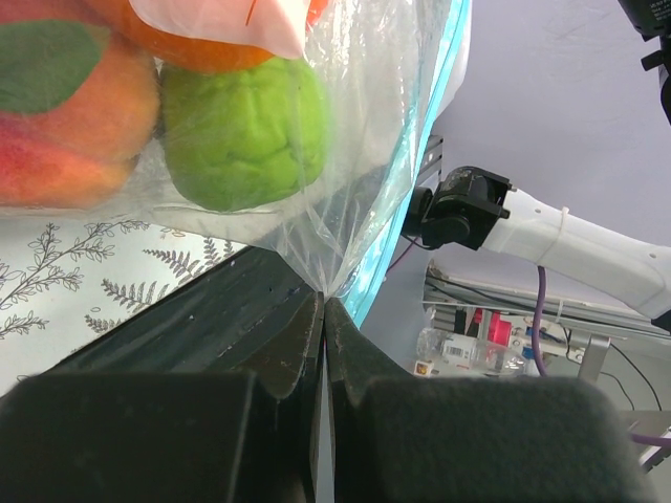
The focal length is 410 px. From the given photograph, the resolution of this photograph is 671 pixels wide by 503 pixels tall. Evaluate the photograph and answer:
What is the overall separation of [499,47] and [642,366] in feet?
2.027

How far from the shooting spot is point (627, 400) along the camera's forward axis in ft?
2.622

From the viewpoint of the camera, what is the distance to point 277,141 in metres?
0.133

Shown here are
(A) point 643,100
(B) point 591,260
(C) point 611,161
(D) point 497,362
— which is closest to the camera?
(B) point 591,260

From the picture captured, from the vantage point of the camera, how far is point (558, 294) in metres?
0.727

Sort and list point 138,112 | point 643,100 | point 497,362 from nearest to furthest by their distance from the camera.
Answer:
point 138,112 → point 643,100 → point 497,362

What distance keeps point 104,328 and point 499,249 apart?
38.9 centimetres

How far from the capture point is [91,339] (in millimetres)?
213

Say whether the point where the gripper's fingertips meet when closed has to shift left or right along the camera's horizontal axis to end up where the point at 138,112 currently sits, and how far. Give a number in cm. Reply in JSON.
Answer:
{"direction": "left", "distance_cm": 5.2}

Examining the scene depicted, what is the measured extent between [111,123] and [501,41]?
68.1cm

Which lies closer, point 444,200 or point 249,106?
point 249,106

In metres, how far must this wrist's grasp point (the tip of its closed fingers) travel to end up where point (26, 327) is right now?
0.140

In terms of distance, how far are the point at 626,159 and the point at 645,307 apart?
1.015 feet

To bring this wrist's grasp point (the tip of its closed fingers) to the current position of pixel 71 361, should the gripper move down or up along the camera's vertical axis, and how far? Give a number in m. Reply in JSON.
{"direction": "down", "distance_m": 0.035}

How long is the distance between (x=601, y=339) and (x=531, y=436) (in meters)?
0.816

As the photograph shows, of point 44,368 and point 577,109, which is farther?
point 577,109

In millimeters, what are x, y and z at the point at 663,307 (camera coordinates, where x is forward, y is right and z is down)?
(412, 341, 53)

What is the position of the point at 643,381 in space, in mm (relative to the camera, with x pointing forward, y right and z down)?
(766, 596, 239)

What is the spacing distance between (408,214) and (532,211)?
5.22 inches

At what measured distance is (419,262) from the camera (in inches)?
29.49

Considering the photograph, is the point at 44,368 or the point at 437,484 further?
the point at 44,368

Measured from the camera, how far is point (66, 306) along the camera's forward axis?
19.8cm

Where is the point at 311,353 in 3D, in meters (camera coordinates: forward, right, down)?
(0.091, -0.003, 0.022)

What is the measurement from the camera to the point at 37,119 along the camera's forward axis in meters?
0.101

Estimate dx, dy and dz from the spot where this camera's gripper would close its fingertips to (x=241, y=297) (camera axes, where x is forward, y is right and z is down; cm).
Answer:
(16.9, -6.5, 1.4)

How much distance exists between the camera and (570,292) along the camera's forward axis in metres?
0.717

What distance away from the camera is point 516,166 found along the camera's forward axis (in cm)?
69.9
